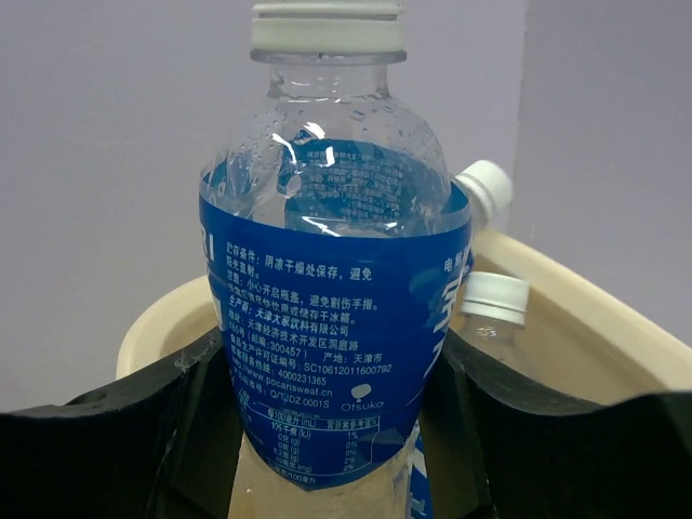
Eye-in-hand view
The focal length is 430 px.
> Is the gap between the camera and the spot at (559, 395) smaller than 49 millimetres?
No.
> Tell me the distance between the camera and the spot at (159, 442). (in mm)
73 millimetres.
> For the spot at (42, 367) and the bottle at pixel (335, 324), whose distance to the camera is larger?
The spot at (42, 367).
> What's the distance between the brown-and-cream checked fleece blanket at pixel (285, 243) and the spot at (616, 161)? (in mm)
Brown-and-cream checked fleece blanket not found.
